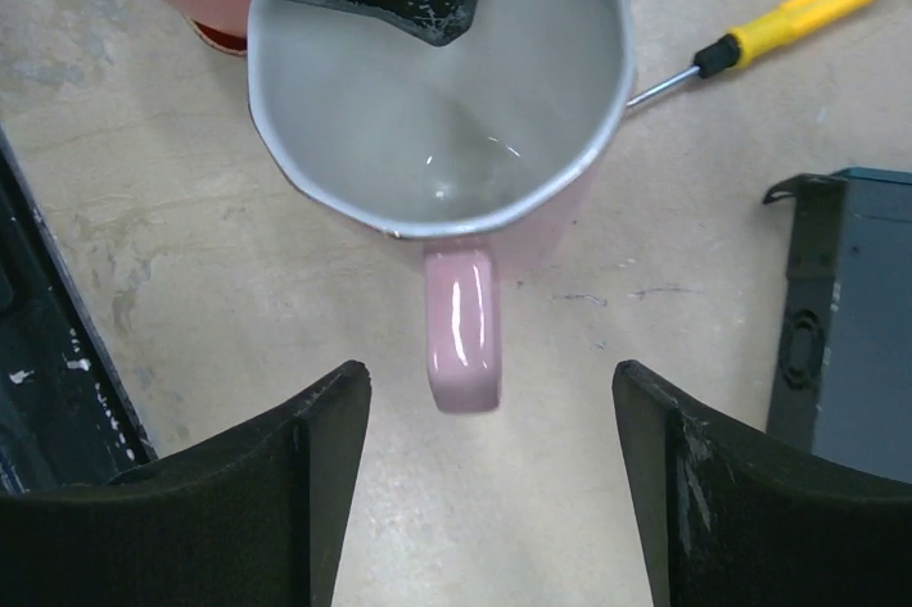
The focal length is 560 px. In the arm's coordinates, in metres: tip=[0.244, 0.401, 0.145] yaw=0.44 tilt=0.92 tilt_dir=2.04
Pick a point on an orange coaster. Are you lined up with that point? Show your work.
Orange coaster: pixel (231, 44)
Spot straight below the gripper: (491, 370)
Gap right in the picture ≈ -0.128 m
Gap up in the picture ≈ 0.145 m
Picture right, in the arm's axes = (cos(yaw), sin(yaw)) = (cos(0.44), sin(0.44)) = (0.905, 0.426)
Picture up, in the arm's axes = (-sin(yaw), cos(yaw)) = (-0.426, 0.905)
Move = gap right · picture right + gap up · picture up = -0.128 · (0.905, 0.426) + 0.145 · (-0.426, 0.905) = (-0.178, 0.077) m
Goal = tip + move = (0.244, 0.401) + (-0.178, 0.077) = (0.066, 0.478) m
Length of the move = √((-0.178)² + 0.077²) = 0.194 m
Lined up (within 0.02 m)? 0.194 ≥ 0.02, so no
